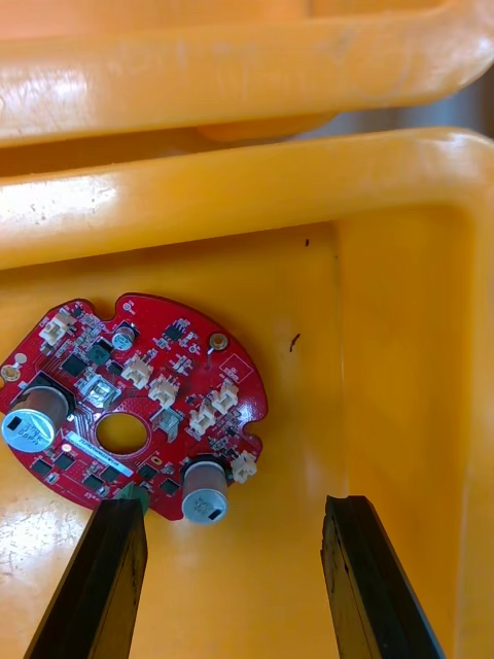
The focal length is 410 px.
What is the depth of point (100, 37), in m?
0.064
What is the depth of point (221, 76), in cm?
6.8
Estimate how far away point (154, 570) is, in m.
0.171
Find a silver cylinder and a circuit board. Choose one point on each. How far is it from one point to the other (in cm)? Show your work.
Silver cylinder: pixel (33, 422), depth ≈ 12.0 cm
Circuit board: pixel (189, 385), depth ≈ 13.7 cm
Gap in the image plane ≈ 4.6 cm
Depth gap = 13.7 − 12.0 = 1.7 cm
Distance = √(gap in the image plane² + depth gap²) = √(4.6² + 1.7²) = 4.9 cm
